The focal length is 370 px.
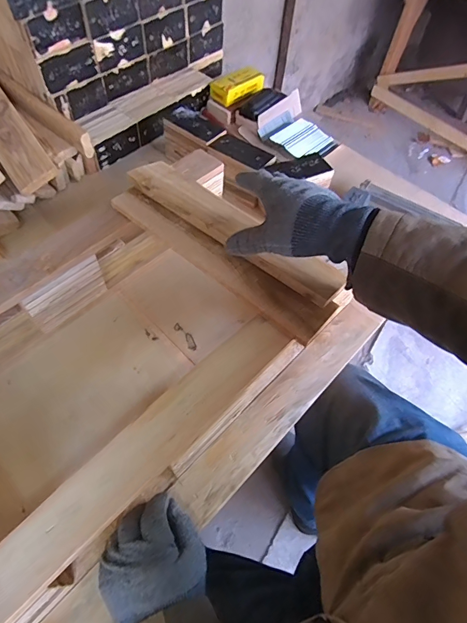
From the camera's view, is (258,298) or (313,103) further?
(313,103)

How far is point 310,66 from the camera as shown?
1.675m

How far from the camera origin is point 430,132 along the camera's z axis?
1.795m

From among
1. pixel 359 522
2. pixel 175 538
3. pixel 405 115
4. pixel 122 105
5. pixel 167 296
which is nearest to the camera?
pixel 175 538

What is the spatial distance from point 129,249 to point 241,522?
2.503ft

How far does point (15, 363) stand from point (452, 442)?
0.668 metres

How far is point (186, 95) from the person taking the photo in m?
0.861

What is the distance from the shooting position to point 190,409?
40.6 cm

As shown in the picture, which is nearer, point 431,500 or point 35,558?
point 35,558

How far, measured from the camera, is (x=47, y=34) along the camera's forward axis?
2.151ft

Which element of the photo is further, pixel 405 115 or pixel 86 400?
pixel 405 115

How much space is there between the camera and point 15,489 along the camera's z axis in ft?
1.480

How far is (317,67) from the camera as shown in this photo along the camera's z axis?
1.721 m

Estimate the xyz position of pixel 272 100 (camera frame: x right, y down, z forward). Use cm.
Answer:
(8.8, -48.3, 87.5)

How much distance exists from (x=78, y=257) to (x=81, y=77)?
1.439 ft

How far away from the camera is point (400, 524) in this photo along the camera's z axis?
1.401 feet

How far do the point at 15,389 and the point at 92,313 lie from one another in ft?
0.512

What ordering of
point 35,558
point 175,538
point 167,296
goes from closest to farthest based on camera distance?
point 35,558
point 175,538
point 167,296

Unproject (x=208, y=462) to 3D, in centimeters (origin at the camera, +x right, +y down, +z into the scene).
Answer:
(-3.2, 19.6, 47.6)

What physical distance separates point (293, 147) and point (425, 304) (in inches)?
25.18

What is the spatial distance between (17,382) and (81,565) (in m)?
0.260

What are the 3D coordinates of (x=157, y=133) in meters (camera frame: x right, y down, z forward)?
(-0.169, -0.393, 0.837)

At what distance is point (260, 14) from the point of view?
51.56 inches
